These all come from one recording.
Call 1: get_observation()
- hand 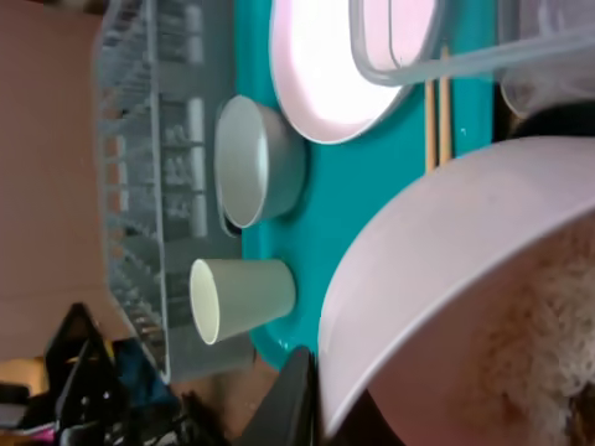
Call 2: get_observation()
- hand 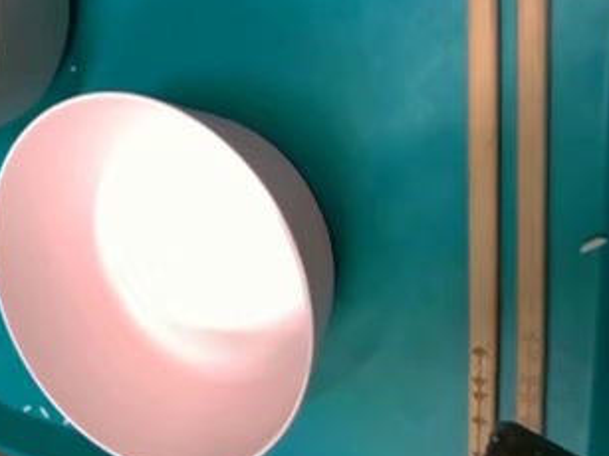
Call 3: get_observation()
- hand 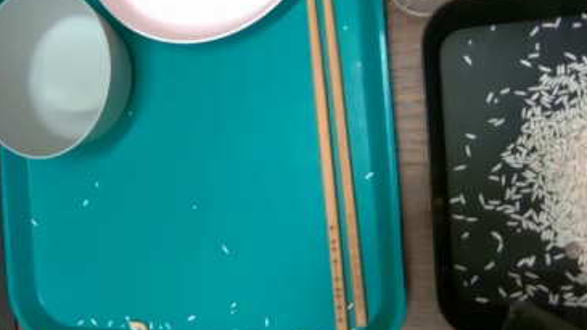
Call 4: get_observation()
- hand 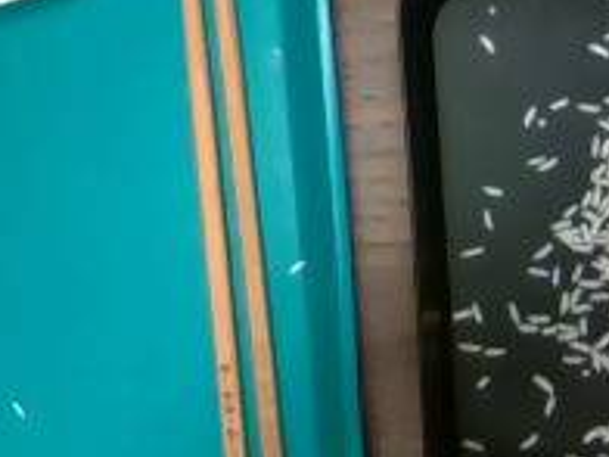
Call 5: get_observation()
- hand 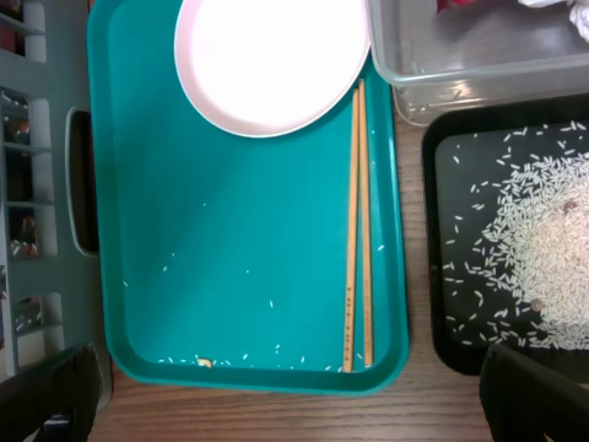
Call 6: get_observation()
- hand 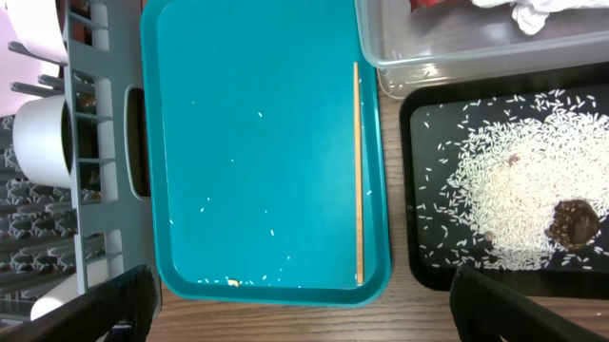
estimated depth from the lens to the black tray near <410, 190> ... 32 cm.
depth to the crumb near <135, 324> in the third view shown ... 38 cm.
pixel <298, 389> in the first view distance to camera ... 7 cm.
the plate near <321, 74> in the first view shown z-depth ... 33 cm.
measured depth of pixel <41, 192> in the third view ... 40 cm.
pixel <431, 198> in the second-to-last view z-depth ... 32 cm.
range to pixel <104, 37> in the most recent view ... 38 cm.
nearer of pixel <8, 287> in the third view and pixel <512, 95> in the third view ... Pixel <512, 95> in the third view.
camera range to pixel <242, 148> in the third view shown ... 36 cm.
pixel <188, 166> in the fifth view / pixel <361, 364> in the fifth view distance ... 24 cm.
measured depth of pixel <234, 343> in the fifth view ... 38 cm.
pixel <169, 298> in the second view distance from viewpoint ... 24 cm.
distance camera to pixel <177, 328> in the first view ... 45 cm.
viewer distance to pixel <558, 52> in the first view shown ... 10 cm.
